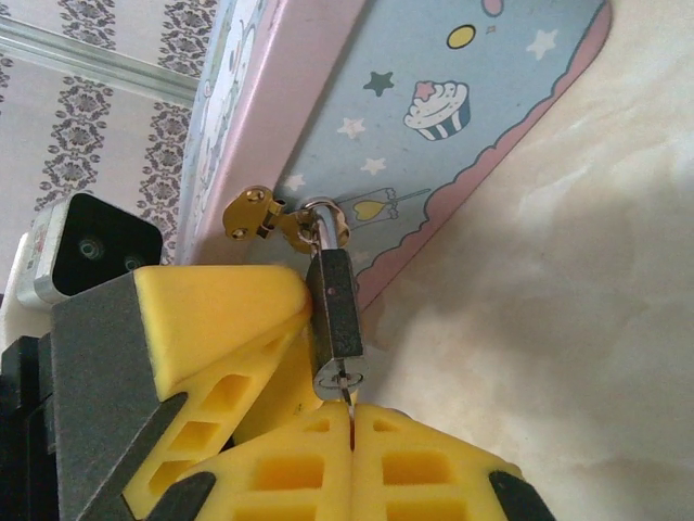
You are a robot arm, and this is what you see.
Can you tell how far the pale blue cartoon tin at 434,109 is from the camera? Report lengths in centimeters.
10.7
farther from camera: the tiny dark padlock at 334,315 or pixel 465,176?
pixel 465,176
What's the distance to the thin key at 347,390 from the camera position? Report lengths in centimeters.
10.2
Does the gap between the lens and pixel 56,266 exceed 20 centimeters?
nope
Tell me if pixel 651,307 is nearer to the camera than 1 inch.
nope
